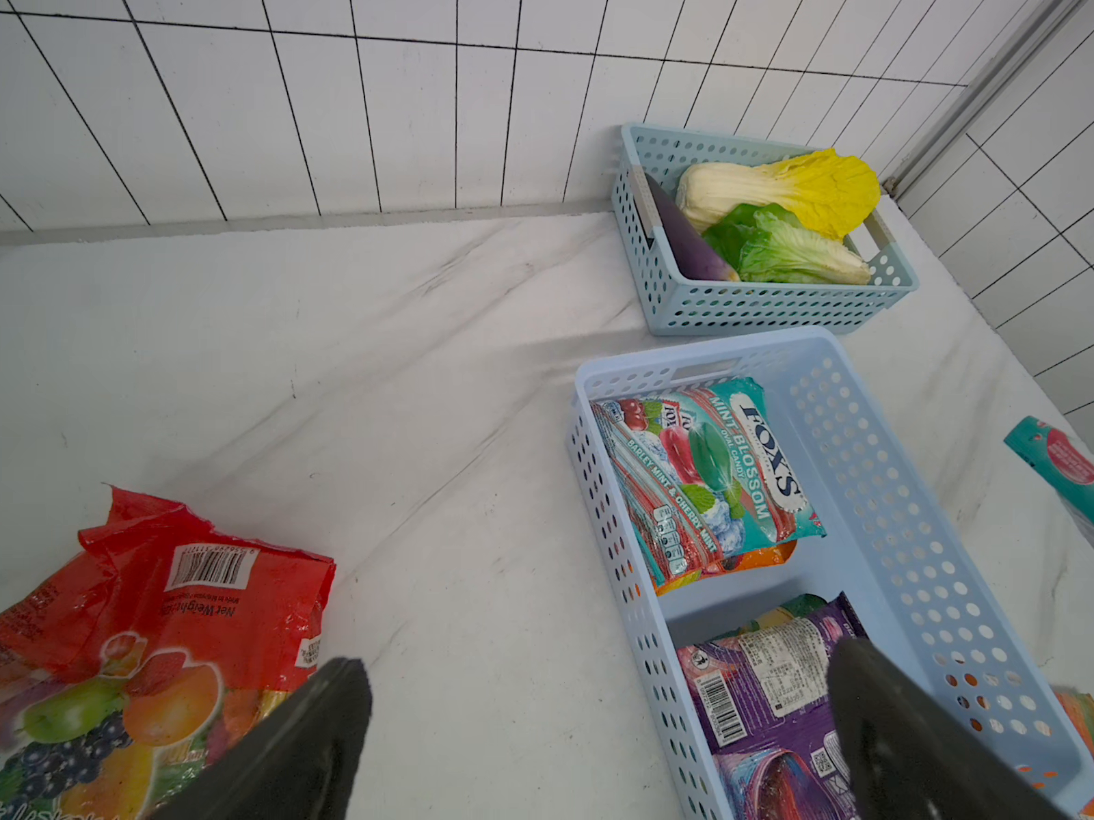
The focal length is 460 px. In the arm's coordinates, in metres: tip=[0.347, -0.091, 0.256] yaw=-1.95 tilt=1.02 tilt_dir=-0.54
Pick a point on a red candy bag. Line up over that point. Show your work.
Red candy bag: pixel (100, 693)
Where the gripper would land: (477, 692)
Gap right in the picture ~ -0.173 m
Gap up in the picture ~ -0.001 m
Picture right, in the arm's axes = (cos(yaw), sin(yaw)) = (cos(-1.95), sin(-1.95)) = (-0.370, -0.929)
Picture up, in the arm's axes = (-sin(yaw), cos(yaw)) = (0.929, -0.370)
Move = gap right * picture right + gap up * picture up = -0.173 * (-0.370, -0.929) + (-0.001) * (0.929, -0.370) = (0.063, 0.161) m
Target = tip + move = (0.347, -0.091) + (0.063, 0.161) = (0.410, 0.070) m
Length of the move = sqrt(0.063**2 + 0.161**2) = 0.173 m
Lined up to begin with (within 0.02 m)? 0.173 >= 0.02, so no
